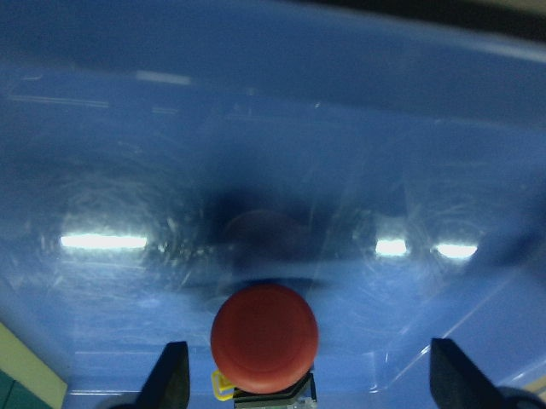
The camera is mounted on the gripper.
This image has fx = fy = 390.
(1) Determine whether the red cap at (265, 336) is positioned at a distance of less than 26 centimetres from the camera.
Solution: Yes.
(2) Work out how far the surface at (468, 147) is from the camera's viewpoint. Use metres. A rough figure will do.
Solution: Its depth is about 0.11 metres.
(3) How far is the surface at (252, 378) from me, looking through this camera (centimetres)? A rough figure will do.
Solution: 13 centimetres.
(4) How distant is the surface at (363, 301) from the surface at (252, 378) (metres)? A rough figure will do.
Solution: About 0.06 metres apart.
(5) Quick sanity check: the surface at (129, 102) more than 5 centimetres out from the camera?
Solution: Yes.
